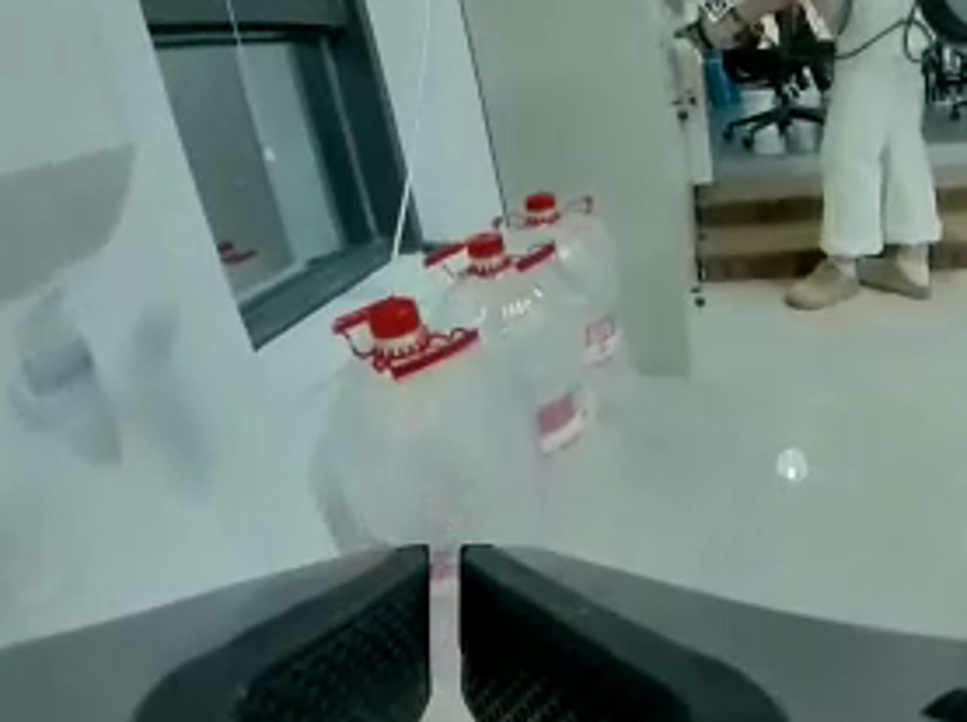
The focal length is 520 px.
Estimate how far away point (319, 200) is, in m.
1.572
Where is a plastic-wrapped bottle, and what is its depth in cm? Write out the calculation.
Location: (507, 298)
Edge pixels: (469, 246), (589, 405)
Apparent size = √((589 - 469)² + (405 - 246)²) = 199 px
Real size ≈ 35.6 cm
Depth = focal length · real size / apparent size = 520 · 35.6 / 199 = 93.0 cm
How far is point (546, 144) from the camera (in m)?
1.250
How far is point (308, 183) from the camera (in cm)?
155.6
